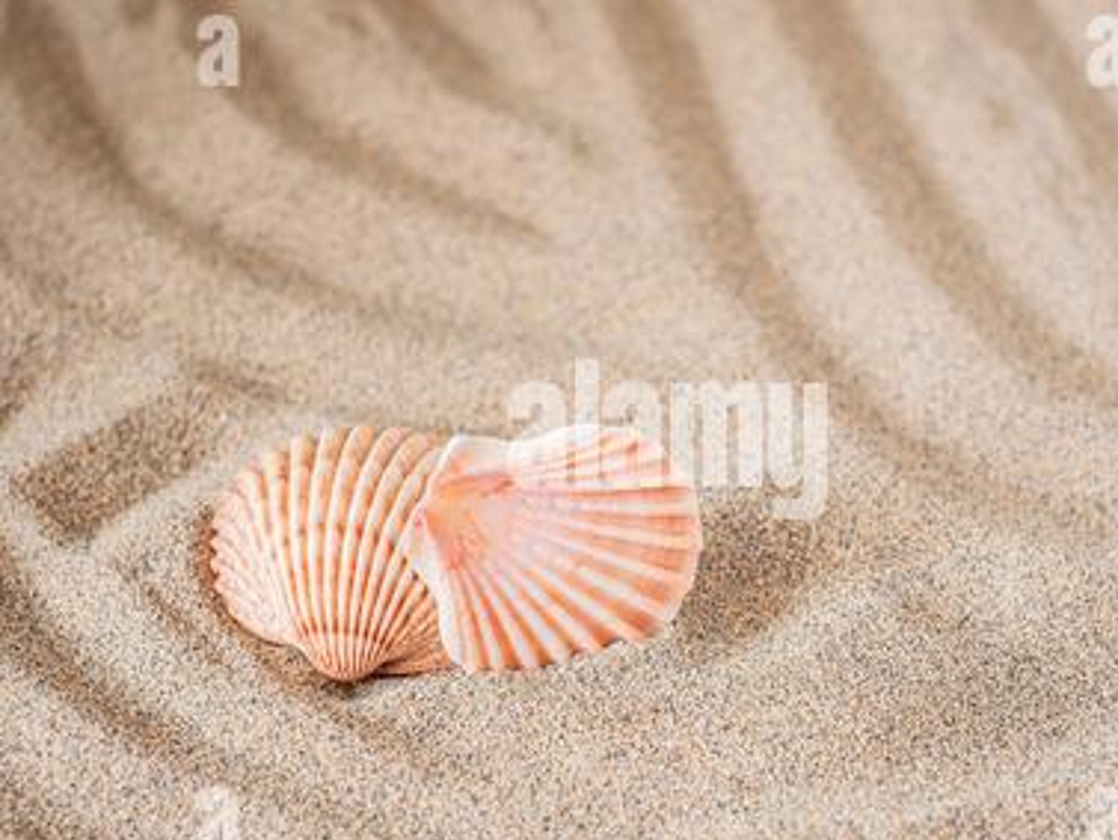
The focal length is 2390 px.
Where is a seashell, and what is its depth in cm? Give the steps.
Pixel: (553, 544)
Edges: (419, 574), (698, 514)
Apparent size = √((698 − 419)² + (574 − 514)²) = 285 px
True size ≈ 4.7 cm
Depth = focal length × true size ÷ apparent size = 2390 × 4.7 ÷ 285 = 39.4 cm
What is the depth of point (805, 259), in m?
0.482
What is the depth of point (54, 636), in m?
0.401
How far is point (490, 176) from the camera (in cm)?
50.4
